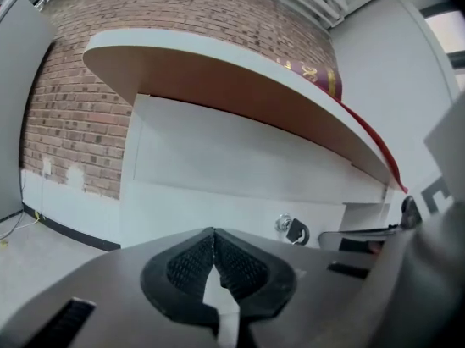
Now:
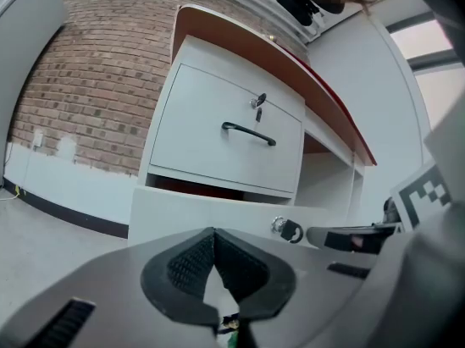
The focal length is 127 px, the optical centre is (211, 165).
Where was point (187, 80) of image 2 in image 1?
[152, 216]
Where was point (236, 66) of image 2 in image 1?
[247, 154]
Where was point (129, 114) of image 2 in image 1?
hidden
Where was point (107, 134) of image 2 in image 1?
[111, 162]
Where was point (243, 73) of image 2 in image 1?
[260, 166]
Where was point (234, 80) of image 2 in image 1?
[240, 192]
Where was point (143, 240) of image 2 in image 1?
on the gripper
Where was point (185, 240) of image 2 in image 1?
on the gripper
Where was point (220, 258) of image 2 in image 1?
on the gripper
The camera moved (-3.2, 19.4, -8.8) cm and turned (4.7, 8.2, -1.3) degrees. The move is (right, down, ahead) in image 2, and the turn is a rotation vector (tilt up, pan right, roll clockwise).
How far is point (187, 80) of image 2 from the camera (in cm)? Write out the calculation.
Match in image 1: (152, 216)
Lens distortion: too large to triangulate
Depth by eye ≈ 18.3 cm
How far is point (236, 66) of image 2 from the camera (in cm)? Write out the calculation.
Match in image 1: (247, 154)
Lens distortion: too large to triangulate
Depth by eye ≈ 21.1 cm
